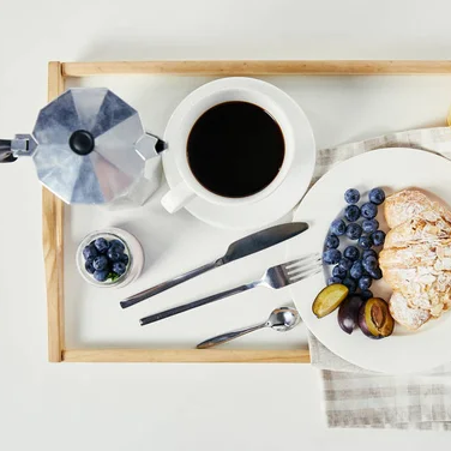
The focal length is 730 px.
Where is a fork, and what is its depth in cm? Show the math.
Location: (266, 280)
Opposite edges: (139, 323), (319, 260)
Span in the image = √((319 − 139)² + (323 − 260)²) = 191 px
True span ≈ 19.1 cm
Depth = focal length × true span ÷ span in the image = 730 × 19.1 ÷ 191 = 73.0 cm
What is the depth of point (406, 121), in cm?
75.3
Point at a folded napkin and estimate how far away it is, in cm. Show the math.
Location: (416, 391)
Opposite edges: (388, 134), (421, 427)
Span in the image = √((421 − 388)² + (427 − 134)²) = 295 px
True span ≈ 30.2 cm
Depth = focal length × true span ÷ span in the image = 730 × 30.2 ÷ 295 = 74.7 cm
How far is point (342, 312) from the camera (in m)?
0.713
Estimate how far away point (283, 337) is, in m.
0.747
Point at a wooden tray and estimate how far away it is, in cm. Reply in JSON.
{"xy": [290, 67], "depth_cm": 73.2}
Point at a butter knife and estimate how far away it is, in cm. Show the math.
Location: (232, 256)
Opposite edges: (119, 304), (304, 222)
Span in the image = √((304 − 119)² + (304 − 222)²) = 202 px
True span ≈ 20.3 cm
Depth = focal length × true span ÷ span in the image = 730 × 20.3 ÷ 202 = 73.4 cm
